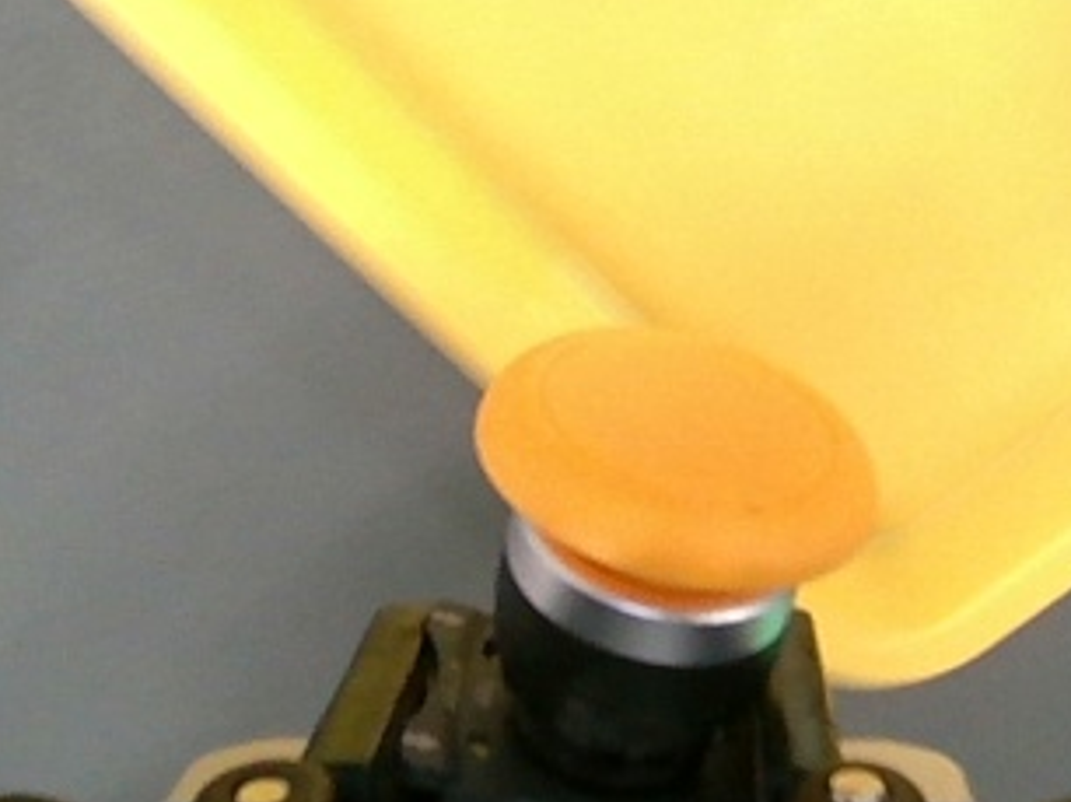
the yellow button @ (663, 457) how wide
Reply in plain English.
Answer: It's about 3.7 cm across.
